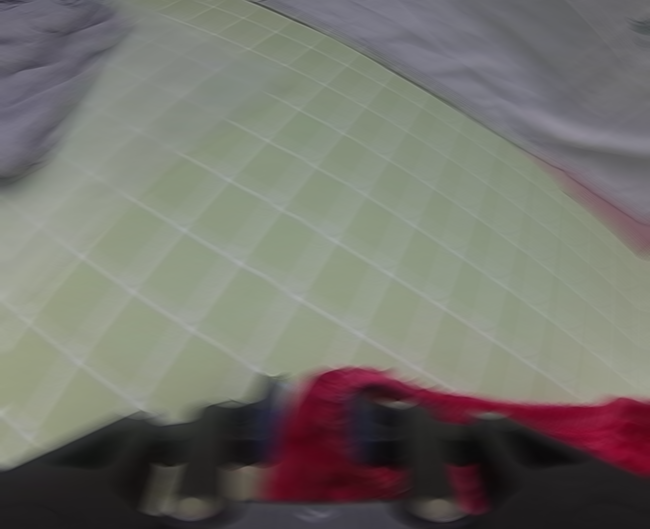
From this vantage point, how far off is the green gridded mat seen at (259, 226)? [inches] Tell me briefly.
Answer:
9.5 inches from the camera.
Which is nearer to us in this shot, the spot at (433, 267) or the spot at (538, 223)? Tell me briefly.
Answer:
The spot at (433, 267).
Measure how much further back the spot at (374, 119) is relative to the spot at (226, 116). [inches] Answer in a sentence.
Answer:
The spot at (374, 119) is 1.7 inches farther back.
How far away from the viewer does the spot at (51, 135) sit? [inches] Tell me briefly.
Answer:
8.7 inches or so.
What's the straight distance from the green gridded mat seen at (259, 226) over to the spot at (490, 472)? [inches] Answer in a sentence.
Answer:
I get 7.6 inches.
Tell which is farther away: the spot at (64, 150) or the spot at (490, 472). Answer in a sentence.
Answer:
The spot at (64, 150) is farther.
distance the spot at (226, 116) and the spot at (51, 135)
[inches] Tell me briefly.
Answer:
Around 4.8 inches.
